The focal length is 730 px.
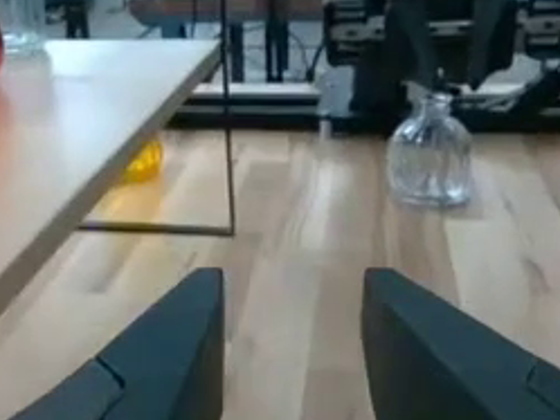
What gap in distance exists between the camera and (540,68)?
2.427ft

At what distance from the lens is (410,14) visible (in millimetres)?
526

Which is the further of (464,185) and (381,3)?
(464,185)

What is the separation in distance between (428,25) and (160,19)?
4.952 ft

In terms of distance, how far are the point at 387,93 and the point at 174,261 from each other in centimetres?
33.6

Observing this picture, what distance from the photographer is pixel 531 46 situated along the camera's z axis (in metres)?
0.545

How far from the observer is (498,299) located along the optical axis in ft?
1.500

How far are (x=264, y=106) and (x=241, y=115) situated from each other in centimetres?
2.7

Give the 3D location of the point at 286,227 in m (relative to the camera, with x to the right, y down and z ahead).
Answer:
(0.004, 0.013, 0.556)

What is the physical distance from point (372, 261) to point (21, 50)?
0.274 metres

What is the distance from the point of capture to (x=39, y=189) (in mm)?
253

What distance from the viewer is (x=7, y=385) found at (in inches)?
15.19

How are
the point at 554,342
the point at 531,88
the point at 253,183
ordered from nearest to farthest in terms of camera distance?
the point at 554,342, the point at 253,183, the point at 531,88

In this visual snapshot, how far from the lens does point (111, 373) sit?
0.071 meters

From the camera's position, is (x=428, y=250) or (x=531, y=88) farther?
(x=531, y=88)

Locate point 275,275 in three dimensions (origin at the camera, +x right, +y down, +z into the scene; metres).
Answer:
(-0.004, 0.043, 0.491)

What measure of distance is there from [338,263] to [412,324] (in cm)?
41.8

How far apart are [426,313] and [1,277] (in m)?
0.148

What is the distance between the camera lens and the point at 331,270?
496mm

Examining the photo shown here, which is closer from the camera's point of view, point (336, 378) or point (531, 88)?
point (336, 378)

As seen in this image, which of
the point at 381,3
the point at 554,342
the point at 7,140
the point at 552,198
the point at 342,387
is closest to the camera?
the point at 7,140

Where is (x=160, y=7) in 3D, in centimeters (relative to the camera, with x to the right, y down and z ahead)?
(-32.1, -54.4, 191.5)

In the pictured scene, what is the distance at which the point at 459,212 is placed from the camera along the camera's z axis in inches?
22.63
